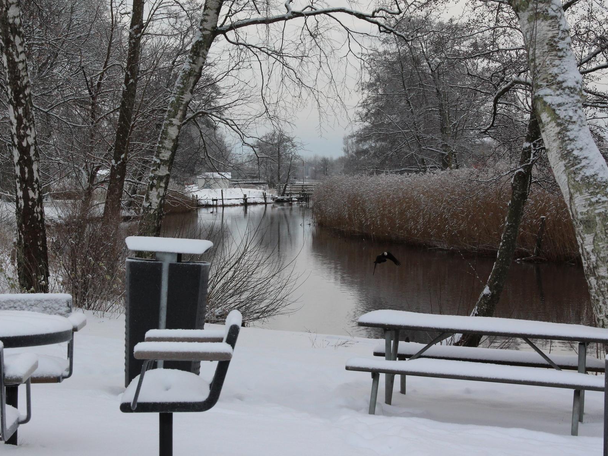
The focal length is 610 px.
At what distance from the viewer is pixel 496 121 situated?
31.1 feet

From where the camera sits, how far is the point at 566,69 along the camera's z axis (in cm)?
480

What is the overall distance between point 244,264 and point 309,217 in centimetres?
2575

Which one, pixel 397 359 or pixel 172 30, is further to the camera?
pixel 172 30

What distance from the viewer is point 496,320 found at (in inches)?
174

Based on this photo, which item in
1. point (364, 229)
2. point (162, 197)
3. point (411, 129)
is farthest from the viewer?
point (411, 129)

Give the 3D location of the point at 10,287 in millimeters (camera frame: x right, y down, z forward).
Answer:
(-3694, 745, 7654)

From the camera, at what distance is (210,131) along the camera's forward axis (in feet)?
49.4

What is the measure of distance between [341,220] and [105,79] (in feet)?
49.1

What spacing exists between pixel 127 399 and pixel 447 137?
25.8 meters

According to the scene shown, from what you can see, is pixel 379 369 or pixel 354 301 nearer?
pixel 379 369

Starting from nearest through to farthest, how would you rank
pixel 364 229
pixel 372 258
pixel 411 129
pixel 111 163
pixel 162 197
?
pixel 162 197 < pixel 111 163 < pixel 372 258 < pixel 364 229 < pixel 411 129

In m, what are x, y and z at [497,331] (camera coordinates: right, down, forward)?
(1.30, 0.70, 4.09)

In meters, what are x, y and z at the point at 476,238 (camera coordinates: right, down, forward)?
(5.39, 0.33, 19.02)

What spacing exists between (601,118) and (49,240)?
311 inches

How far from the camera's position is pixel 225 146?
13072 millimetres

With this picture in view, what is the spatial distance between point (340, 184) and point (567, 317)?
19438 millimetres

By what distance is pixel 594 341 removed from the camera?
4.12m

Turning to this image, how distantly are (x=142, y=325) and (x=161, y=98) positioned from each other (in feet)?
33.1

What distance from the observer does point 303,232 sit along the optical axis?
80.7ft

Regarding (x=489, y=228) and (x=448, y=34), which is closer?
(x=448, y=34)

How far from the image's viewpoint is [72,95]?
14.5 m

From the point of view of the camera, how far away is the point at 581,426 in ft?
13.5
